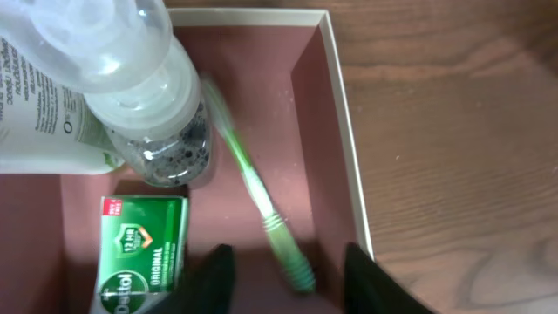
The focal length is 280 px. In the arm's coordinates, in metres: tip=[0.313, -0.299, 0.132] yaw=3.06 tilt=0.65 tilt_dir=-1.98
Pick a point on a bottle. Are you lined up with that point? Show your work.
Bottle: at (101, 44)
Spot straight below the gripper: (239, 224)
Gap right in the image ≈ -0.051 m
Gap up in the image ≈ 0.057 m
Image right, in the arm's axes = (cos(yaw), sin(yaw)) = (cos(3.06), sin(3.06)) = (-0.997, 0.082)
Image up, in the arm's axes = (-sin(yaw), cos(yaw)) = (-0.082, -0.997)
Move = gap right × image right + gap up × image up = -0.051 × (-0.997, 0.082) + 0.057 × (-0.082, -0.997) = (0.046, -0.061) m
Target = tip + move = (0.313, -0.299) + (0.046, -0.061) = (0.359, -0.360) m
Distance to move = √(0.046² + (-0.061)²) = 0.076 m
Lined up (within 0.02 m)? 0.076 ≥ 0.02, so no
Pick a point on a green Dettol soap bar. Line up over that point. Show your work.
Green Dettol soap bar: at (144, 221)
Spot straight below the gripper: (239, 224)
Gap right in the image ≈ -0.065 m
Gap up in the image ≈ 0.005 m
Image right, in the arm's axes = (cos(yaw), sin(yaw)) = (cos(3.06), sin(3.06)) = (-0.997, 0.082)
Image up, in the arm's axes = (-sin(yaw), cos(yaw)) = (-0.082, -0.997)
Move = gap right × image right + gap up × image up = -0.065 × (-0.997, 0.082) + 0.005 × (-0.082, -0.997) = (0.064, -0.010) m
Target = tip + move = (0.313, -0.299) + (0.064, -0.010) = (0.377, -0.309) m
Distance to move = √(0.064² + (-0.010)²) = 0.065 m
Lined up before the move (within 0.02 m)? 0.065 ≥ 0.02, so no
